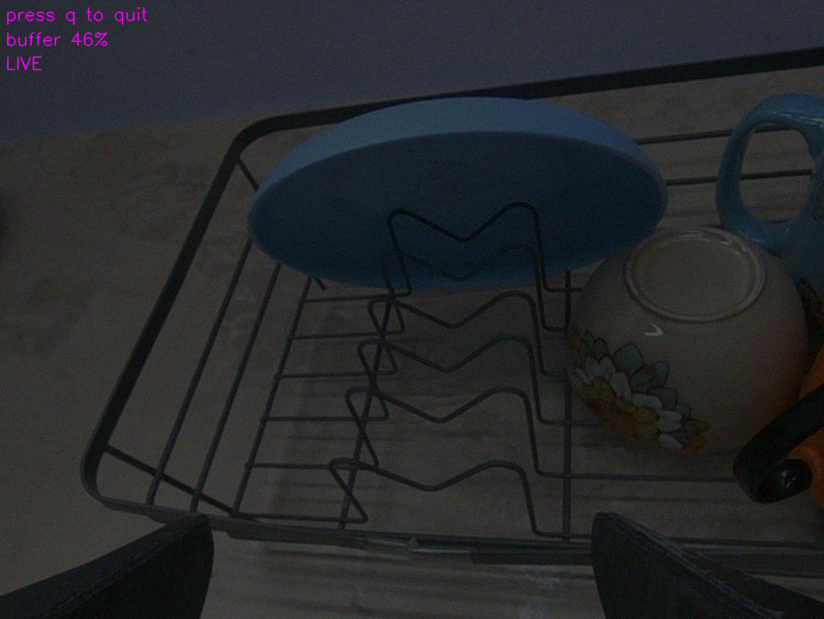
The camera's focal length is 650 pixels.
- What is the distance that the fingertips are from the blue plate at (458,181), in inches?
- The distance separating the blue plate at (458,181) from the fingertips is 8.6 in.
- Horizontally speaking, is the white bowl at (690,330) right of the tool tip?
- Yes.
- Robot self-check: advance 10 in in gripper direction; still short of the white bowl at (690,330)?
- No.
